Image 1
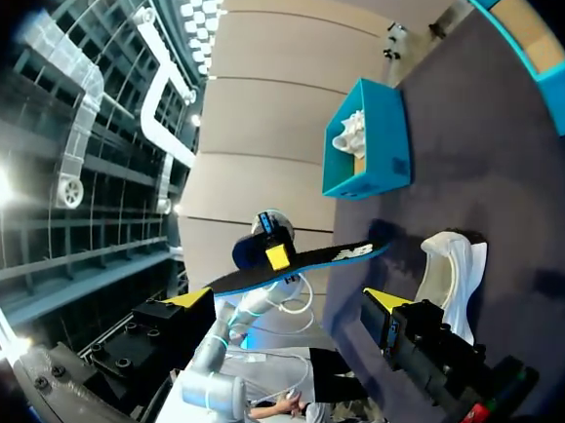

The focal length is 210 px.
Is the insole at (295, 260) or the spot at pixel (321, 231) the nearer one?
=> The insole at (295, 260) is closest.
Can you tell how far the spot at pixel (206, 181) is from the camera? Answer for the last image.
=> 181 centimetres from the camera.
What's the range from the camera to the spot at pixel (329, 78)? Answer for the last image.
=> 174 centimetres from the camera.
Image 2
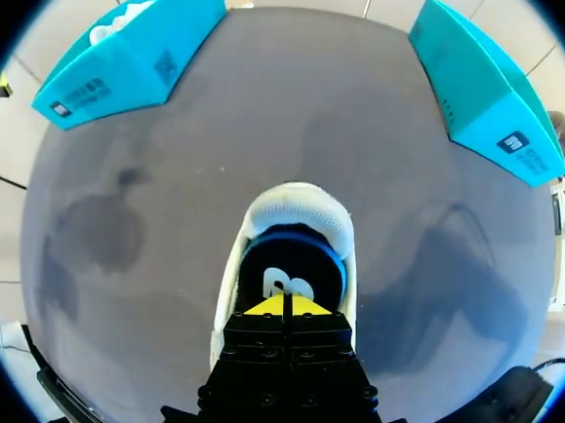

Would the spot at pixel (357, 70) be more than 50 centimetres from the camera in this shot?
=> No.
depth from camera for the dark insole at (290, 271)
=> That's 10 centimetres.
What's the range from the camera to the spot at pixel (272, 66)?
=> Maybe 23 centimetres.
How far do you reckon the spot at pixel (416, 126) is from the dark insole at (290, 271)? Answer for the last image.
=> It's about 26 centimetres.
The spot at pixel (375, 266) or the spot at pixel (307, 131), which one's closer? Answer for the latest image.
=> The spot at pixel (375, 266) is nearer.
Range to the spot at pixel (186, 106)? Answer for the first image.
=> 584 centimetres, roughly.
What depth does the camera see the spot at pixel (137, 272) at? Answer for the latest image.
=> 18 centimetres.
